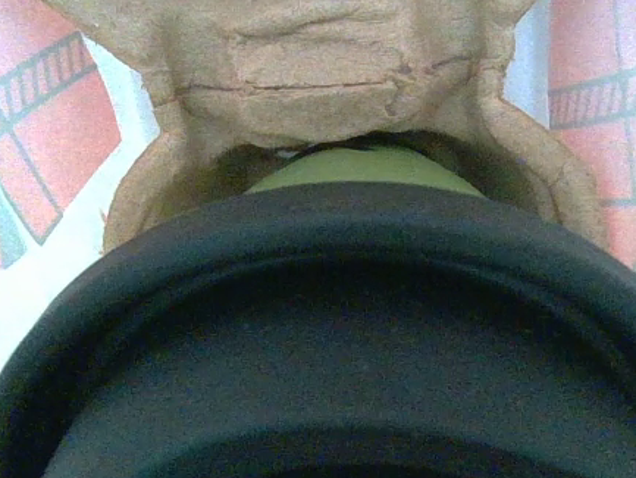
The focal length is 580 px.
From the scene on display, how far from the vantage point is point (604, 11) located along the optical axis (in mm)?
138

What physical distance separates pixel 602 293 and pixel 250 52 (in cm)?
9.4

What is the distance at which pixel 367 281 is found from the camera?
2.59 inches

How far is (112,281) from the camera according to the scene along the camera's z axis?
2.64 inches

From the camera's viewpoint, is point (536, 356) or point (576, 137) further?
point (576, 137)

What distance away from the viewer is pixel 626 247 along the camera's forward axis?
16.1 cm

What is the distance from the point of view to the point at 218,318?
2.59 inches

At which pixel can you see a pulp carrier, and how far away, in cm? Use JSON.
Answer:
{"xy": [322, 56], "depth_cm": 12.9}

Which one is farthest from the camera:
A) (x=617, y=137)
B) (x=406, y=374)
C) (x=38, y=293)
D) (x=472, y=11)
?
(x=38, y=293)

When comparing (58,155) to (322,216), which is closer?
(322,216)

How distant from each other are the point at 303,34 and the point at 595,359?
0.310ft

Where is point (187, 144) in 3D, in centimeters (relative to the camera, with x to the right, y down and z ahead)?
(-3.0, -2.2, 13.4)

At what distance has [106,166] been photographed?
0.16m

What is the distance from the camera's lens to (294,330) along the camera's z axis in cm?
6.1

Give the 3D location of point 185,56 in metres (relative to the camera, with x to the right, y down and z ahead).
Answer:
(-0.029, -0.040, 0.129)

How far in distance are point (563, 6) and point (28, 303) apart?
170 millimetres

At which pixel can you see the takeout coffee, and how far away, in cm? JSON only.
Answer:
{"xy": [366, 336], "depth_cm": 5.9}

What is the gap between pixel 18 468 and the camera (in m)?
0.08

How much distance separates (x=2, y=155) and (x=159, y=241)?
0.12 m
